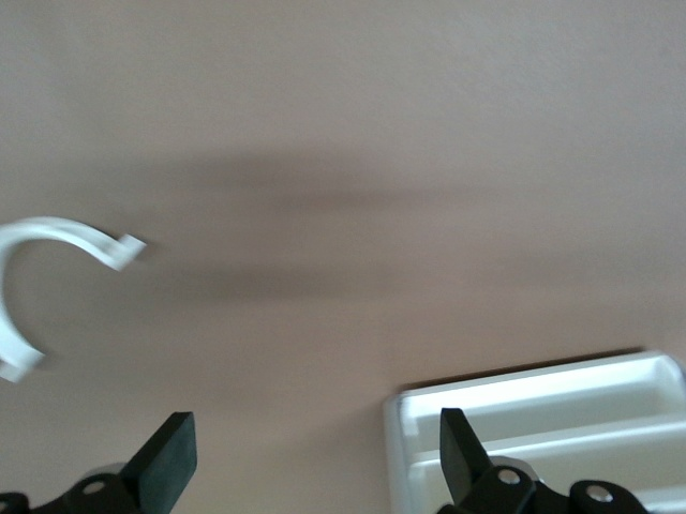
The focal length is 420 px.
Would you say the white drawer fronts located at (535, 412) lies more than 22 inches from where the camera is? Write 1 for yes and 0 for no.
0
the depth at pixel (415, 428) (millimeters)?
Maybe 403 millimeters.
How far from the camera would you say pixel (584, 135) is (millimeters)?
That's 339 millimeters.
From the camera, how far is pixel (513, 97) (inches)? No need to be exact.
I'd estimate 13 inches.
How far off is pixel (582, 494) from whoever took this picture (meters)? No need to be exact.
0.10 meters, roughly.
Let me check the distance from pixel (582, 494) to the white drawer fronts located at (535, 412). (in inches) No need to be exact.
approx 14 inches
